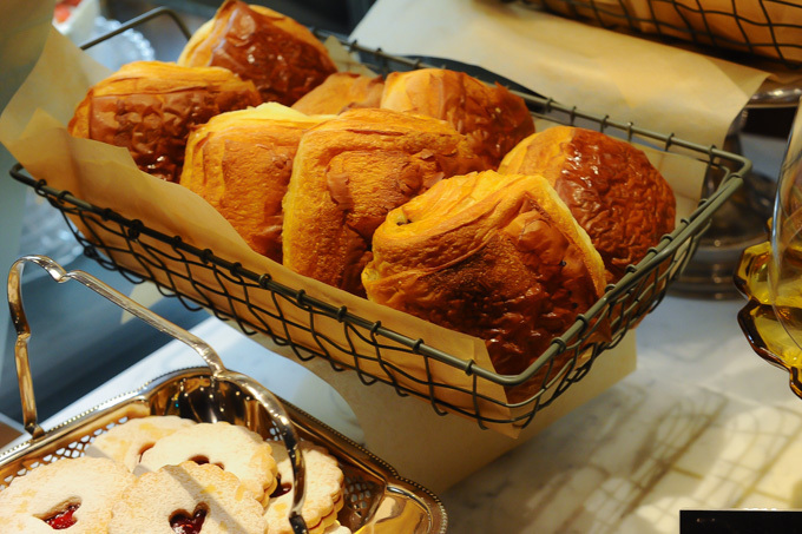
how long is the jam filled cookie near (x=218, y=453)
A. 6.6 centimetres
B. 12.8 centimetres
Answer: A
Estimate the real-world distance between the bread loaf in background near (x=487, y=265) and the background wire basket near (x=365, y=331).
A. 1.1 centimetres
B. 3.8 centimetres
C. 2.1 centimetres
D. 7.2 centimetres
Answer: D
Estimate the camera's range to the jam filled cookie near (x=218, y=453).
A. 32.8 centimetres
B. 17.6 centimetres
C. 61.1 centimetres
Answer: C
